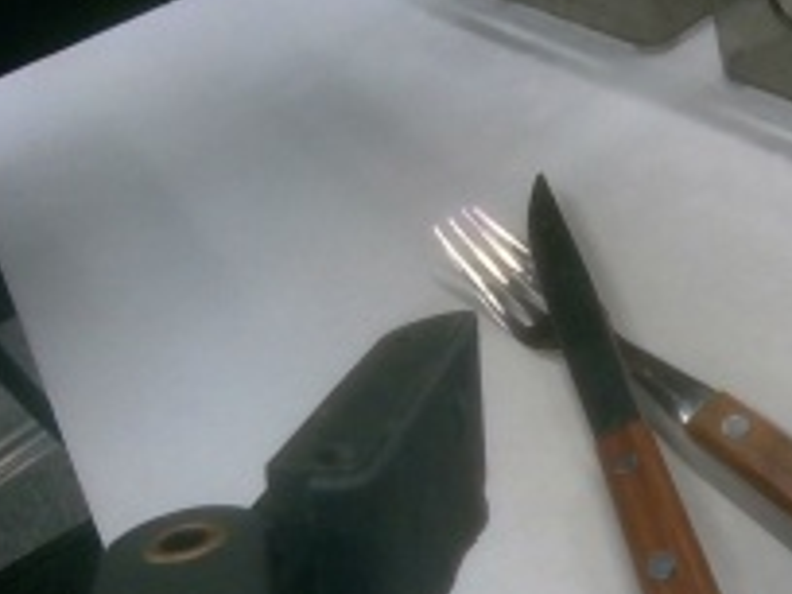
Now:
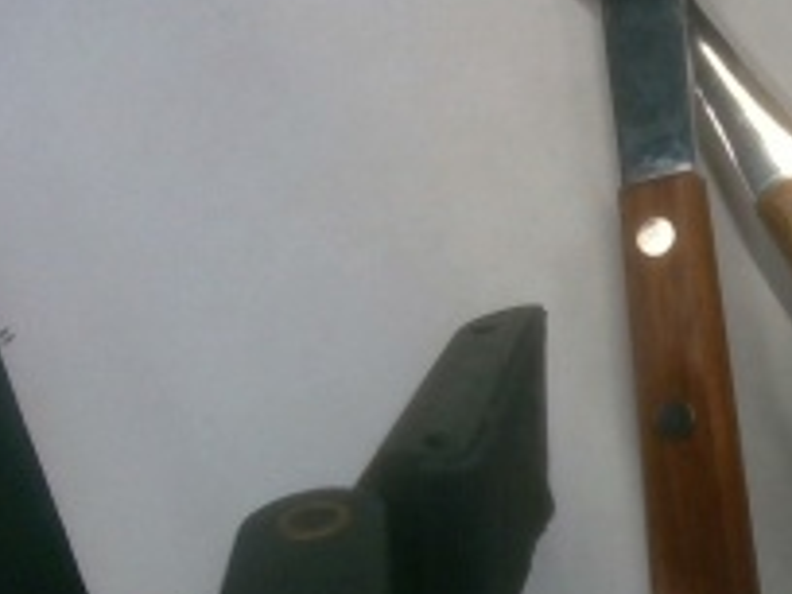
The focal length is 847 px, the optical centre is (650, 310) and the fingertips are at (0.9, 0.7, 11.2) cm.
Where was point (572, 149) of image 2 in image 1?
[561, 443]
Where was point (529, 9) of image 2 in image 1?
[520, 374]
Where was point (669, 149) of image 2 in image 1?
[623, 415]
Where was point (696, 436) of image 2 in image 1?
[678, 570]
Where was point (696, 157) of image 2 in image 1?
[641, 417]
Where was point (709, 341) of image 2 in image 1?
[673, 512]
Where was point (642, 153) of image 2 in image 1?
[607, 422]
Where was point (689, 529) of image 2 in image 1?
out of view
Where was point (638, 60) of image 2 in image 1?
[593, 372]
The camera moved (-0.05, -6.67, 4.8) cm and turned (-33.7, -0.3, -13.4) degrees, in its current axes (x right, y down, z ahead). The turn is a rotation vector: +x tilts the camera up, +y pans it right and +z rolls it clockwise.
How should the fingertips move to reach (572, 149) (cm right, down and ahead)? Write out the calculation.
Same point in image 1: (561, 443)
Lens distortion: small
Without the rotation = (561, 443) rotated by (33.7, 0.3, 13.4) degrees = (590, -104)
Shift in y = -104 - 149 = -253 px
Pixels from centre = -104 - 310 = -414 px
Depth = (focal length * move down - pixels from centre * move ahead) / shift = (847 * (-6.67) - (-414) * 4.8) / (-253) = (-5649.49 - (-1987.2)) / (-253) = -3662.29 / (-253) = 14.5 cm
Right of the camera = (x - centre x) * depth / focal length = (572 - 650) * 14.5 / 847 = -1.3 cm
Down from the camera = (y - centre y) * depth / focal length = (149 - 310) * 14.5 / 847 = -2.8 cm
Offset = (right, down, depth) - fingertips = (-1.3, -2.8, 14.5) - (0.9, 0.7, 11.2) = (-2.2, -3.5, 3.3) cm
Between the fingers? no
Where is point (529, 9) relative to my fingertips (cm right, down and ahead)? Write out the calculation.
Same point in image 1: (520, 374)
Lens distortion: small
Without the rotation = (520, 374) rotated by (33.7, 0.3, 13.4) degrees = (558, -201)
Shift in y = -201 - 9 = -210 px
Pixels from centre = -201 - 310 = -511 px
Depth = (focal length * move down - pixels from centre * move ahead) / shift = (847 * (-6.67) - (-511) * 4.8) / (-210) = (-5649.49 - (-2452.8)) / (-210) = -3196.69 / (-210) = 15.2 cm
Right of the camera = (x - centre x) * depth / focal length = (529 - 650) * 15.2 / 847 = -2.2 cm
Down from the camera = (y - centre y) * depth / focal length = (9 - 310) * 15.2 / 847 = -5.4 cm
Offset = (right, down, depth) - fingertips = (-2.2, -5.4, 15.2) - (0.9, 0.7, 11.2) = (-3.1, -6.1, 4.0) cm
Between the fingers? no
